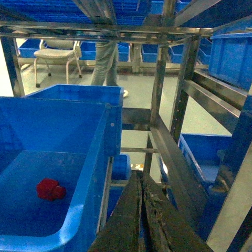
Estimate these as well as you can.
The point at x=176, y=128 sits 101.7 centimetres from the camera.
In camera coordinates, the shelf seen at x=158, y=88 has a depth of 97.8 centimetres.
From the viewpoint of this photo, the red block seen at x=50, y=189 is 43.3 centimetres away.
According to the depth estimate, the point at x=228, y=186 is 27.6 centimetres from the camera.
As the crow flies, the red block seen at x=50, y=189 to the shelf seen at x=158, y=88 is 69.6 centimetres.
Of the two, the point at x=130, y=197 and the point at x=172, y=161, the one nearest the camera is the point at x=130, y=197.
